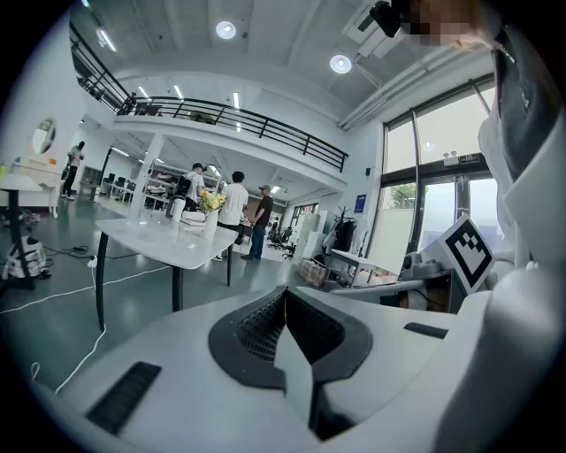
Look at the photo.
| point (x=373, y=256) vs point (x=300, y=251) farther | point (x=300, y=251) |
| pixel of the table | (x=168, y=244) |
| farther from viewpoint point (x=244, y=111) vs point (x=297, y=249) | point (x=297, y=249) |
